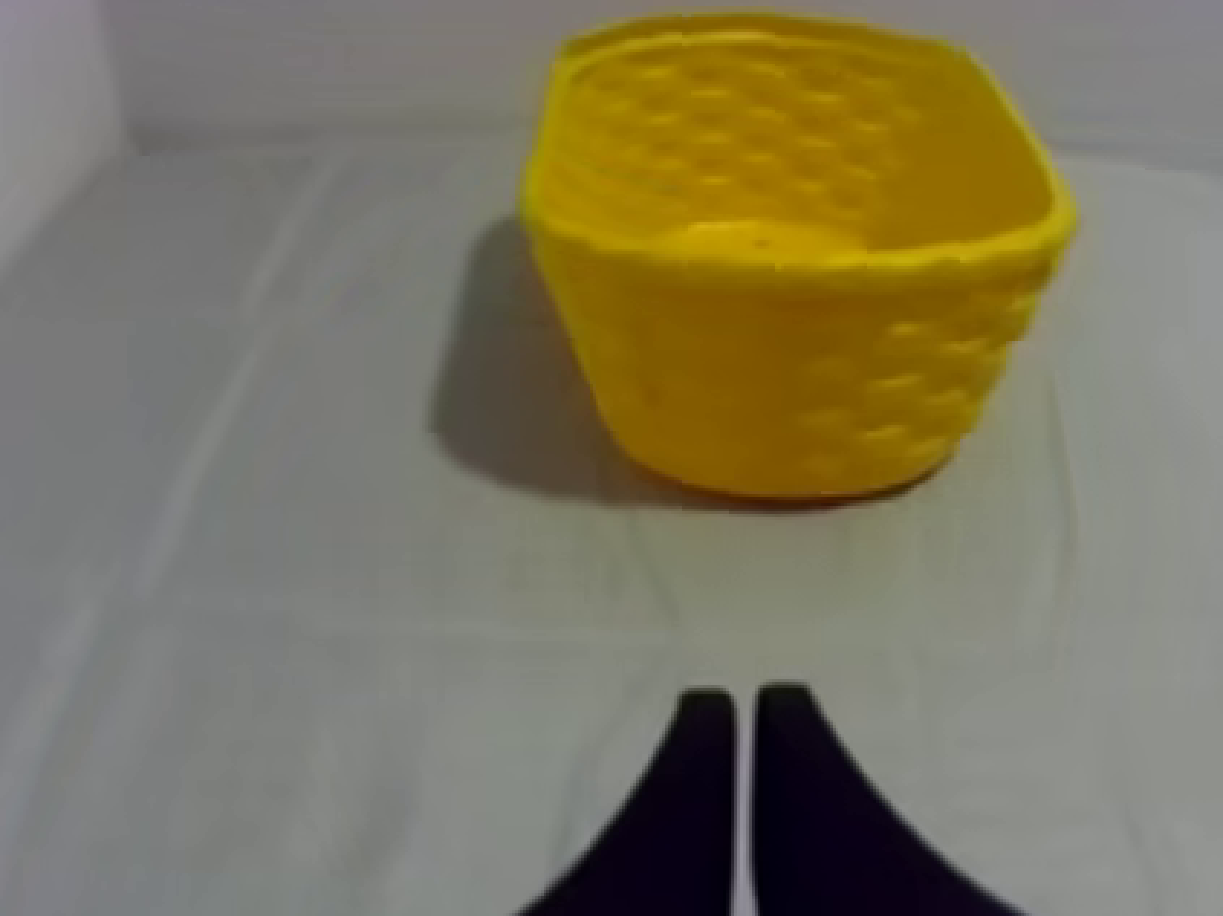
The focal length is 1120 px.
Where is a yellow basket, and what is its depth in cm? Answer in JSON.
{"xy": [799, 206], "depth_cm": 54.5}
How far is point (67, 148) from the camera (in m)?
0.594
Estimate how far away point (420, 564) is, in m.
0.398
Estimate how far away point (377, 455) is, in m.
0.440
